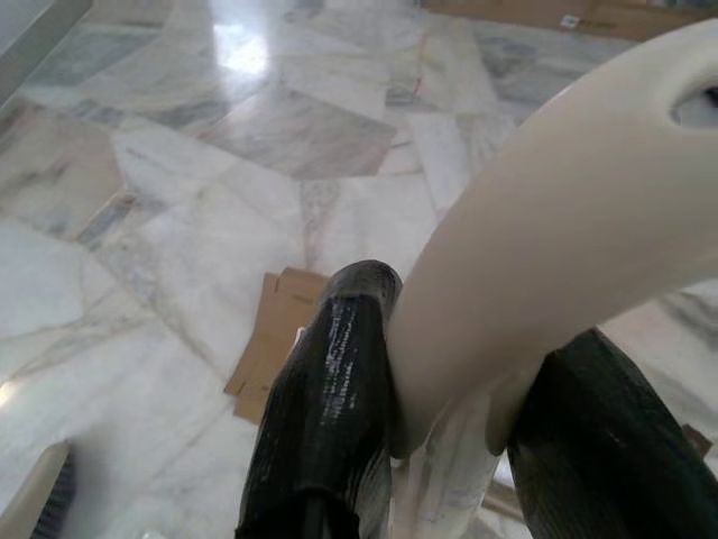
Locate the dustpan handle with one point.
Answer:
(561, 225)

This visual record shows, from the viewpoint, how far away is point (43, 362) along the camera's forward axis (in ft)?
2.631

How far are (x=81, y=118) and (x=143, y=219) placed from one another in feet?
1.321

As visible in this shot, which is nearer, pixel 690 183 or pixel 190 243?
pixel 690 183

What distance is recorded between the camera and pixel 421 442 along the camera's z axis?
6.8 centimetres

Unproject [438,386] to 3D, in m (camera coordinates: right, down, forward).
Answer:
(0.010, 0.017, 0.061)

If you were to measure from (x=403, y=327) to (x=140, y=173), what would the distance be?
1.144 metres

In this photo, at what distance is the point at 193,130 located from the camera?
1157 mm

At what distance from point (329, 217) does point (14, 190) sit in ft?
2.311

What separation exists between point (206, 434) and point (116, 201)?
1.872ft

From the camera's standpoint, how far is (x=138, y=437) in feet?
2.427

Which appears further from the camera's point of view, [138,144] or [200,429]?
[138,144]

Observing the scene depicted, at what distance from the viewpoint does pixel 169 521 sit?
0.674m

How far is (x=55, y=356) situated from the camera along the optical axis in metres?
0.809

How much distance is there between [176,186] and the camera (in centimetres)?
104.3

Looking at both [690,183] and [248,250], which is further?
[248,250]

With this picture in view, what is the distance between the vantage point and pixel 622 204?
68 mm

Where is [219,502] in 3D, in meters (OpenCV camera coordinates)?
(-0.218, 0.369, 0.694)
